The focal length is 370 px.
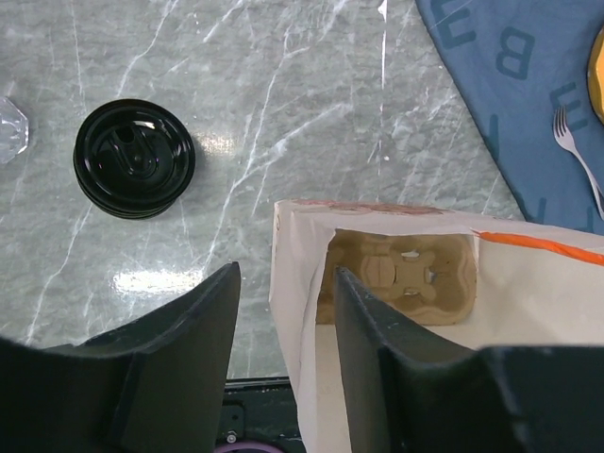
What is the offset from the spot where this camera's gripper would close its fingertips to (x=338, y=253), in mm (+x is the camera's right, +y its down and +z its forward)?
(47, 9, 256)

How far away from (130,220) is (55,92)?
0.469 ft

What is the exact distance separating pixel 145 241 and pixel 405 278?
0.289m

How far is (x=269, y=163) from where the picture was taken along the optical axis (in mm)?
400

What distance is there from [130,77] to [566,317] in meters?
0.438

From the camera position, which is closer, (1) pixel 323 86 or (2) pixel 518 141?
(1) pixel 323 86

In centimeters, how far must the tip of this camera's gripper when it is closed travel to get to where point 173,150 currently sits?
22.1

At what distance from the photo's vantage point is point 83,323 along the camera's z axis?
38.7cm

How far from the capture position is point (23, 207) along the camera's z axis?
0.365m

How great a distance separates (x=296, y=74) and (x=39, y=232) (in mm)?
312

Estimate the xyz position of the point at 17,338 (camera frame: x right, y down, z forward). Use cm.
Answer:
(-29.3, 11.3, 37.8)

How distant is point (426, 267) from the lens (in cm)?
43.0

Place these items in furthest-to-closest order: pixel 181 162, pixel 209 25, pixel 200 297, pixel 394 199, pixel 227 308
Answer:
pixel 394 199 → pixel 209 25 → pixel 181 162 → pixel 227 308 → pixel 200 297

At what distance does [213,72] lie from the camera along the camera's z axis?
1.248 feet

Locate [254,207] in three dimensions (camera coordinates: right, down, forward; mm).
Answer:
(-50, -24, 402)

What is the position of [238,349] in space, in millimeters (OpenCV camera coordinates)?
(-71, 137, 417)

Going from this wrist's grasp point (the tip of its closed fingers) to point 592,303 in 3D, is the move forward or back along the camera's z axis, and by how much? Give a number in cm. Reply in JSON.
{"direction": "forward", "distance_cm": 10.0}

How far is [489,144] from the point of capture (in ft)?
1.414

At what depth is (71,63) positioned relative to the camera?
1.175 ft

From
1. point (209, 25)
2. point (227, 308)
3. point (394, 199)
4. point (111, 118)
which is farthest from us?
point (394, 199)

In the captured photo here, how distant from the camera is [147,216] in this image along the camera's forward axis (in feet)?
1.132

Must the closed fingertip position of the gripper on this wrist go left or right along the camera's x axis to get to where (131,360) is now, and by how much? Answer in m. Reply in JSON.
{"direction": "left", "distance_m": 0.020}

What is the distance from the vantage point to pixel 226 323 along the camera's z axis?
122 millimetres

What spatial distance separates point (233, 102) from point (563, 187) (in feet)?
1.343

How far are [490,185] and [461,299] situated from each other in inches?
5.96

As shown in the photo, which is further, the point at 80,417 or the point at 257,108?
the point at 257,108

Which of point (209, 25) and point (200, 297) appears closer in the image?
point (200, 297)
